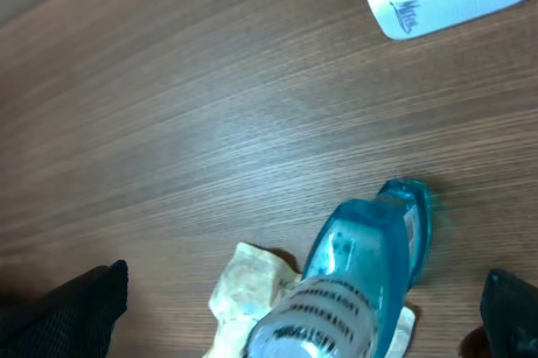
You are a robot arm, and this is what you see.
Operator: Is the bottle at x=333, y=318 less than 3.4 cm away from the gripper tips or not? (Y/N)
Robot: Y
